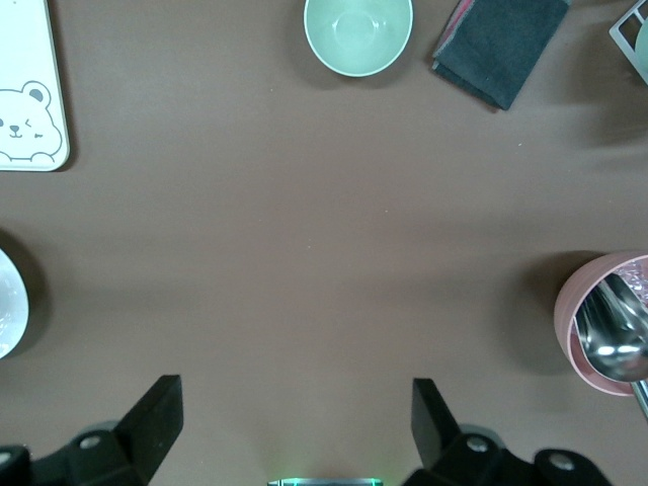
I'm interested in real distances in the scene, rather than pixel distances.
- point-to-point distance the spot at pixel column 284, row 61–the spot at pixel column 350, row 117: 11.0 cm
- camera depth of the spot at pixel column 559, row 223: 55.2 cm
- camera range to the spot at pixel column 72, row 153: 52.0 cm
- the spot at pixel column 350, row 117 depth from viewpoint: 51.3 cm
